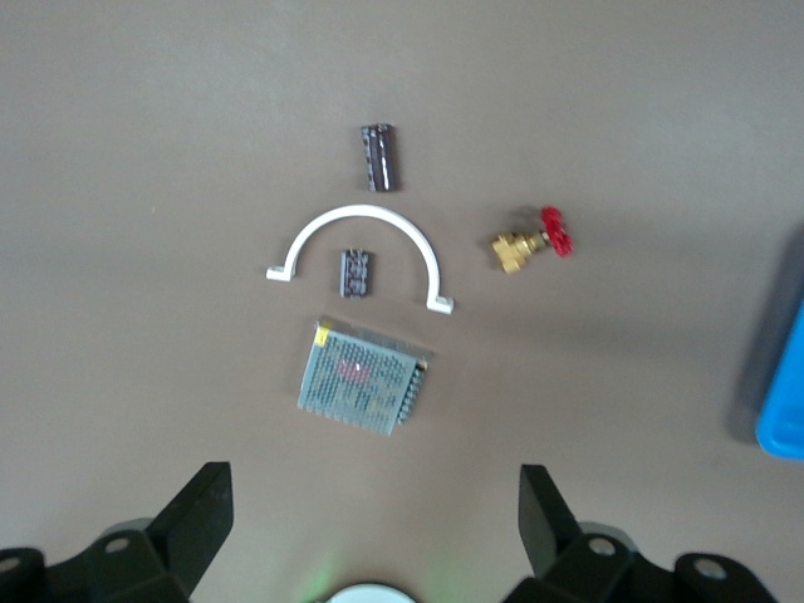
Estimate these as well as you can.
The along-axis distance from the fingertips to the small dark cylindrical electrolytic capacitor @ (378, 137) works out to 317 mm.
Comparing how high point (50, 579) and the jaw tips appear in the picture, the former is lower.
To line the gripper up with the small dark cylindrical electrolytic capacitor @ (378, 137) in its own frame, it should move 16 mm to the left and 196 mm up.
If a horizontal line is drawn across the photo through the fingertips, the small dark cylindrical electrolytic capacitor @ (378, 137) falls above it.
